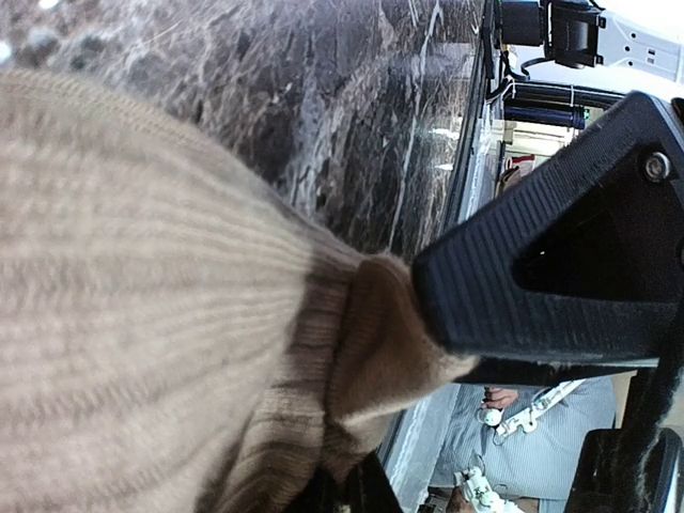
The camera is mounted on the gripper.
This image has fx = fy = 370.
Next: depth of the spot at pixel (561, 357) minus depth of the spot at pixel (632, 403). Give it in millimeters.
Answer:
-32 mm
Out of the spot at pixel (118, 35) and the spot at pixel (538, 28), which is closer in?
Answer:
The spot at pixel (118, 35)
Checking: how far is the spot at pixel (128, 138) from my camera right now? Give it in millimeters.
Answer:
35 mm
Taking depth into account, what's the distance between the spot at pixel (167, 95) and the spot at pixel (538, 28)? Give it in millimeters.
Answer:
479 mm
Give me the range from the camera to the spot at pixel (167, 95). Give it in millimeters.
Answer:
41 mm
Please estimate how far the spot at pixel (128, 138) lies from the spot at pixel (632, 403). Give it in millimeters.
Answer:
133 mm
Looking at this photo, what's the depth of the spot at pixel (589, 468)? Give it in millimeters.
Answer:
76 mm
